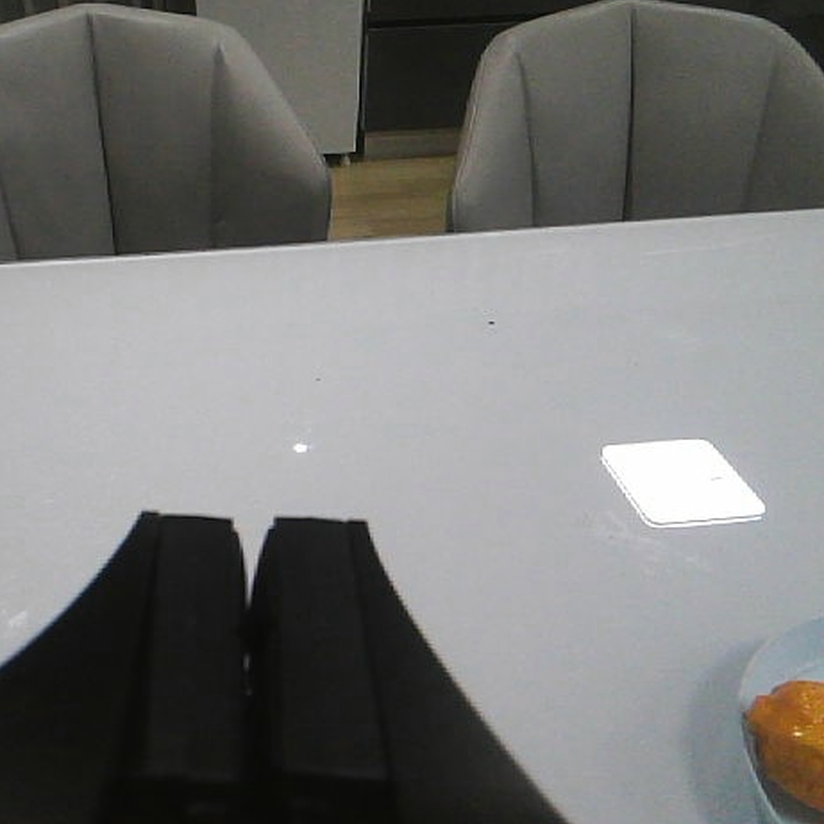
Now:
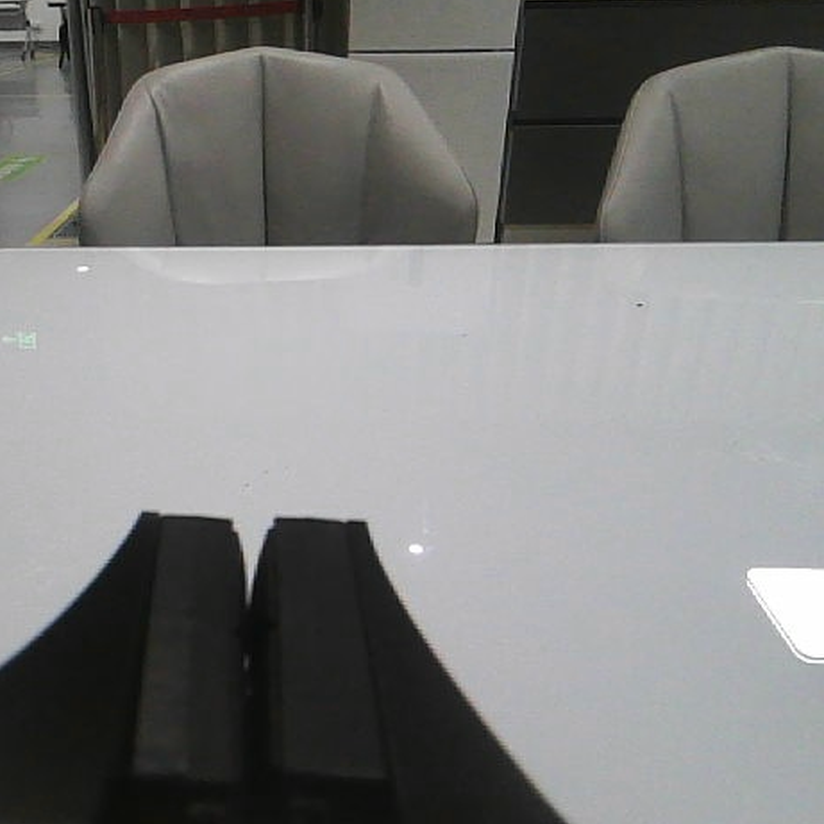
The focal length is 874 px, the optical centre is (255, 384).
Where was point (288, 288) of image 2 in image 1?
[132, 319]
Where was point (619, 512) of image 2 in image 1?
[472, 629]
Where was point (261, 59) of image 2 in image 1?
[89, 20]
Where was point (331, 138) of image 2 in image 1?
[173, 108]
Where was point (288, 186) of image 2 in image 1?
[131, 162]
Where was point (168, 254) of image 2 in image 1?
out of view
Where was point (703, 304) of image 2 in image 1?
[552, 317]
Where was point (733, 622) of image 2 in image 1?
[583, 780]
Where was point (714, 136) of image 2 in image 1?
[560, 98]
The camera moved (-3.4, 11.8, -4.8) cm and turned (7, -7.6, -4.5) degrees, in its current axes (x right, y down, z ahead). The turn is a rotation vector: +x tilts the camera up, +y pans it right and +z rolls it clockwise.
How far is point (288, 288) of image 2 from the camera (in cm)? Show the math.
Same point in image 1: (132, 319)
Lens distortion: small
With the camera's turn undone = (132, 319) rotated by (-7, 7.6, 4.5) degrees = (250, 421)
Shift in y = 421 - 288 = 133 px
Pixels from centre = 421 - 384 = 37 px
Depth = (focal length * move down - pixels from centre * move ahead) / shift = (874 * 11.8 - 37 * (-4.8)) / 133 = (10313.2 - (-177.6)) / 133 = 10490.8 / 133 = 78.9 cm
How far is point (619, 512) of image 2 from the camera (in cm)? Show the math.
Same point in image 1: (472, 629)
Lens distortion: small
With the camera's turn undone = (472, 629) rotated by (-7, 7.6, 4.5) degrees = (587, 785)
Shift in y = 785 - 512 = 273 px
Pixels from centre = 785 - 384 = 401 px
Depth = (focal length * move down - pixels from centre * move ahead) / shift = (874 * 11.8 - 401 * (-4.8)) / 273 = (10313.2 - (-1924.8)) / 273 = 12238 / 273 = 44.8 cm
